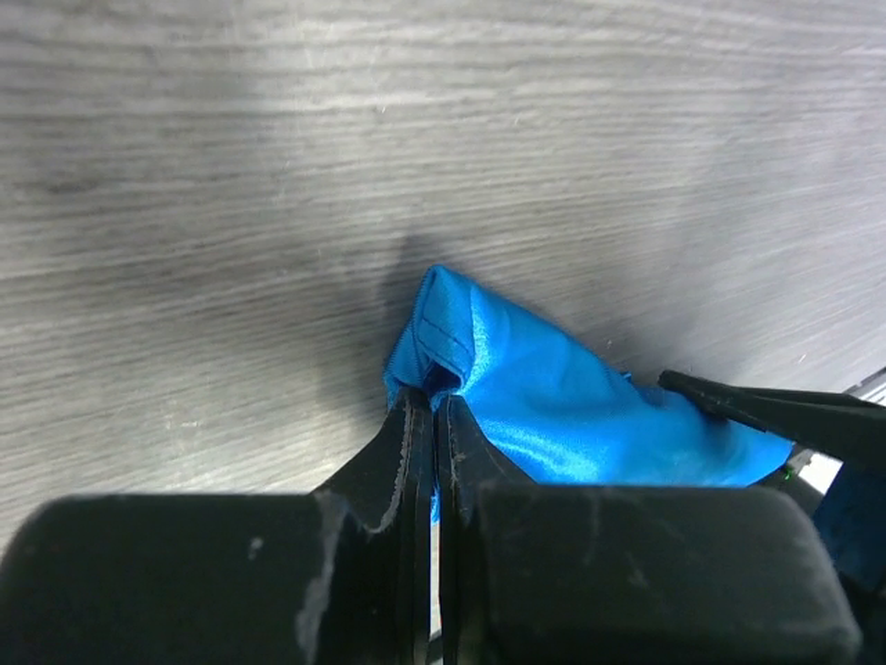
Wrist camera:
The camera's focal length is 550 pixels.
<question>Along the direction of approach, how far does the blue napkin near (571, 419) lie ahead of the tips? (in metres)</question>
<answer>0.010m.</answer>
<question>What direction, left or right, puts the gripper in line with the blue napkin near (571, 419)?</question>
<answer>Right.</answer>
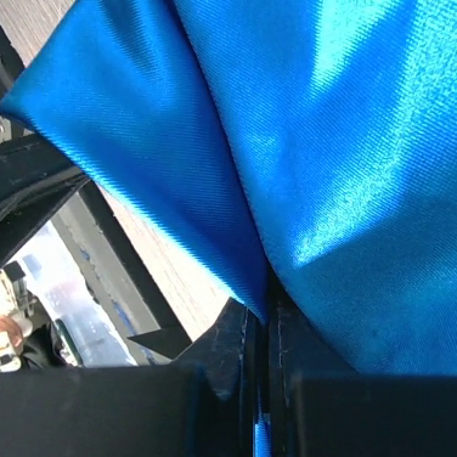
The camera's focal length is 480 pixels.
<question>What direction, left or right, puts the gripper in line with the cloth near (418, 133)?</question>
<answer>Right.</answer>
